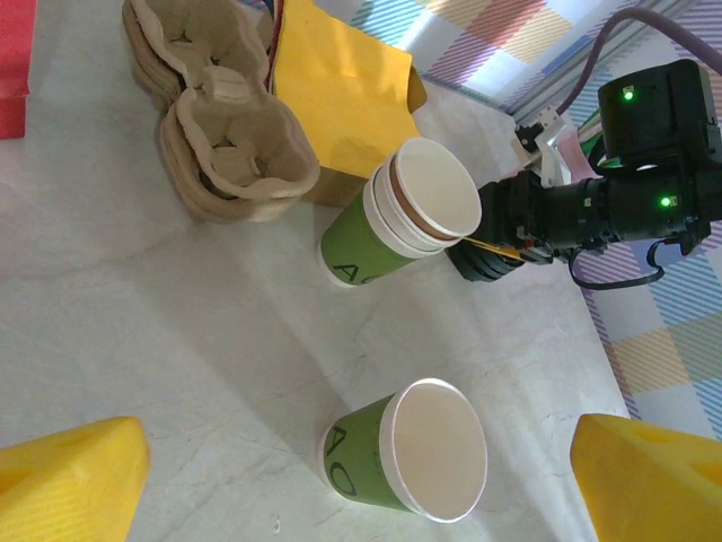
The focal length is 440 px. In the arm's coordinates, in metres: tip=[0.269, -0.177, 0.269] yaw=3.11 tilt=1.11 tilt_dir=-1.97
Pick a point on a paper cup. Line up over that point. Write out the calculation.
Paper cup: pixel (407, 452)
Going straight down, the gripper lands at: (115, 503)
Offset right in the image ~ 0.181 m
Offset up in the image ~ 0.036 m
Image right, in the arm's axes = (cos(yaw), sin(yaw)) = (cos(3.11), sin(3.11)) = (-1.000, 0.032)
Image up, in the arm's axes = (-sin(yaw), cos(yaw)) = (-0.032, -1.000)
Move = offset right * image right + offset up * image up = 0.181 * (-1.000, 0.032) + 0.036 * (-0.032, -1.000) = (-0.182, -0.030) m
Target = tip + move = (0.269, -0.177) + (-0.182, -0.030) = (0.087, -0.207) m
Length of the move = sqrt((-0.182)**2 + (-0.030)**2) = 0.184 m
Lined up already (within 0.02 m)? 0.184 >= 0.02, so no
